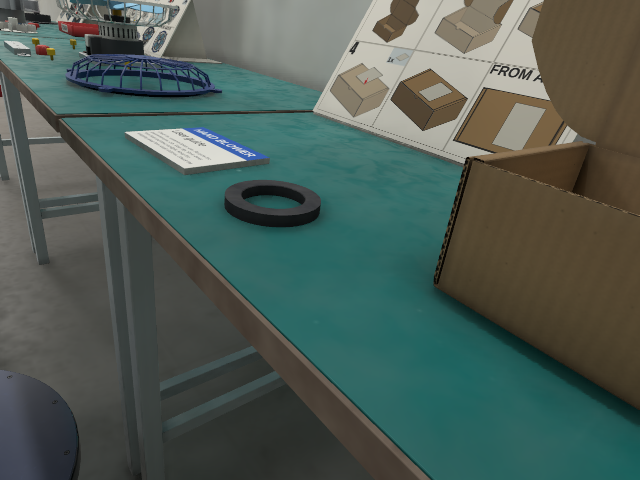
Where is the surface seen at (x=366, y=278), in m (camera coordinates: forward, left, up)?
(0.278, -0.030, -0.025)

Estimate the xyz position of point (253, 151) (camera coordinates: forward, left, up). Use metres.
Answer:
(0.484, 0.074, 0.099)

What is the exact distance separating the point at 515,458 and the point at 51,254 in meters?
1.894

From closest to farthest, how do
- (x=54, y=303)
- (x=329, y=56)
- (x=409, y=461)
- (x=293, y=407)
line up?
(x=409, y=461), (x=329, y=56), (x=293, y=407), (x=54, y=303)

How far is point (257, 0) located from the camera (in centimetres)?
119.8

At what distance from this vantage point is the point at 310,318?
23.3 centimetres

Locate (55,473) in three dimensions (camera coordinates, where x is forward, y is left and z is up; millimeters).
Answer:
(666, 406, -358)

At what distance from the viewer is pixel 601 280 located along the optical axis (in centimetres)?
20.1

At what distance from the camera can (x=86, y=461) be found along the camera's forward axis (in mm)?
961

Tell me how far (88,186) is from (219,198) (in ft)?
7.545

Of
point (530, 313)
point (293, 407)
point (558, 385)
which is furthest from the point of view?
point (293, 407)

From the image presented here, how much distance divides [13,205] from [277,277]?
226.2 centimetres

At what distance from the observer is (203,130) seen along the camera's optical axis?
0.541 m

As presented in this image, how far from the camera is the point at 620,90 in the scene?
0.308 meters

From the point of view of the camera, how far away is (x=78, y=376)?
1.171 meters

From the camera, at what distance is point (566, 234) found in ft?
0.686

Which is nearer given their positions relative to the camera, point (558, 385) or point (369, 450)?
point (369, 450)

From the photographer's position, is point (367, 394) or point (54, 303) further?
point (54, 303)

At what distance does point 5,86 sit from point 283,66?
0.887m

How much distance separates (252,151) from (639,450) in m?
0.412

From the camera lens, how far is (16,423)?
734mm

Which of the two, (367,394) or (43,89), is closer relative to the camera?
(367,394)

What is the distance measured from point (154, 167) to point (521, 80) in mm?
447
